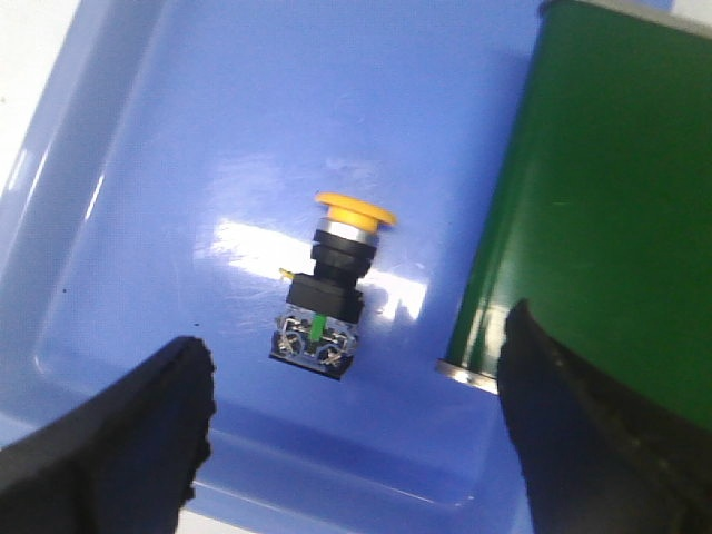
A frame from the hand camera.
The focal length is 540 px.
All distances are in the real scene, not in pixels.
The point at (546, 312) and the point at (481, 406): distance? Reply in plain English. My estimate is 81 millimeters.
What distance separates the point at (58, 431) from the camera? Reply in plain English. Estimated at 75 millimeters.
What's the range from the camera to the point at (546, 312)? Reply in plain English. About 199 millimeters from the camera.
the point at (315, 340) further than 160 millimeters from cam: Yep.
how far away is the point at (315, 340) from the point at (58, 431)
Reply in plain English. Around 162 millimeters, point to point.
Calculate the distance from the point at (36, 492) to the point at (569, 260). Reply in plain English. I'd say 182 millimeters.
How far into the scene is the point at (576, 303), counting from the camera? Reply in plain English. 200 millimeters.
